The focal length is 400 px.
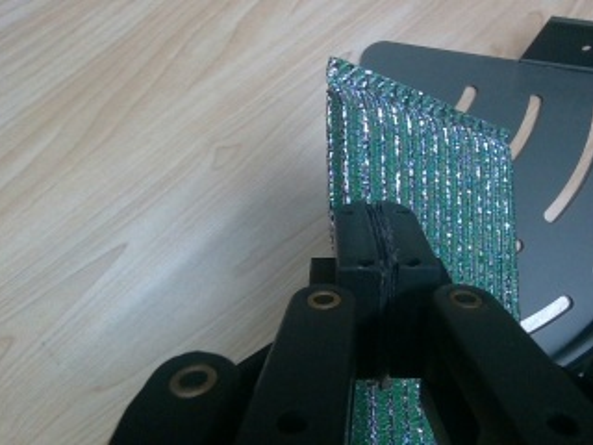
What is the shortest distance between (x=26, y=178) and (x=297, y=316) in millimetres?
234

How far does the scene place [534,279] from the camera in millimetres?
210

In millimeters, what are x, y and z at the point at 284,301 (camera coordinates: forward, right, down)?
(217, -6, 42)

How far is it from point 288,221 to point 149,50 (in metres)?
0.140

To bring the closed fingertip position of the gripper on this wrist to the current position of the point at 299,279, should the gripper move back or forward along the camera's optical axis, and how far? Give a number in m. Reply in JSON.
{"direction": "forward", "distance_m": 0.109}

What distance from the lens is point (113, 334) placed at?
21.9cm

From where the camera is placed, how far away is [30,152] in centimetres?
24.6

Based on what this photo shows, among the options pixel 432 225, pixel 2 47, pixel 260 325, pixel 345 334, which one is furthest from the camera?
pixel 2 47

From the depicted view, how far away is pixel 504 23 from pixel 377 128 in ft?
0.621

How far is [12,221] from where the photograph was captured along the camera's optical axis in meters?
0.237

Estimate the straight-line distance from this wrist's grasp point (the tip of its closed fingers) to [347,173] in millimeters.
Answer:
21

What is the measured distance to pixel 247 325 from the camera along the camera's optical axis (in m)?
0.215

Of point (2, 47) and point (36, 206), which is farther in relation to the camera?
point (2, 47)

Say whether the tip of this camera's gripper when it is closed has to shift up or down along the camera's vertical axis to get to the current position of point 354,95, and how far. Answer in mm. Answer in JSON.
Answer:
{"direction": "up", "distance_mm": 43}

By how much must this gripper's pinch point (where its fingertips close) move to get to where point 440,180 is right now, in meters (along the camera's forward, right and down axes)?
(0.037, 0.034, -0.018)

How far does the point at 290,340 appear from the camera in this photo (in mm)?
64

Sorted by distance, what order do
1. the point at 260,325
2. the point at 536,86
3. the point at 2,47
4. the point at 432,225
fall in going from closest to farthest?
1. the point at 432,225
2. the point at 260,325
3. the point at 536,86
4. the point at 2,47

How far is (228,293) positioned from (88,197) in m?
0.098

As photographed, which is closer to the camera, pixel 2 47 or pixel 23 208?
pixel 23 208

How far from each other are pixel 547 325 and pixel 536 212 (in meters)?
0.063

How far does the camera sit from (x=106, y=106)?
0.822ft

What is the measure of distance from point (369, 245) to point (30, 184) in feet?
0.747

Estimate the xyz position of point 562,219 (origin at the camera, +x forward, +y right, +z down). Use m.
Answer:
(0.216, 0.153, -0.002)

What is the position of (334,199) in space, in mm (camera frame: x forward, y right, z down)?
(122, 12, -7)

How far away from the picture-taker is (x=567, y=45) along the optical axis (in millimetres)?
227

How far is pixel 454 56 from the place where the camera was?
24.4 centimetres

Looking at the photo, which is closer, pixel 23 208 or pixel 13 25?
pixel 23 208
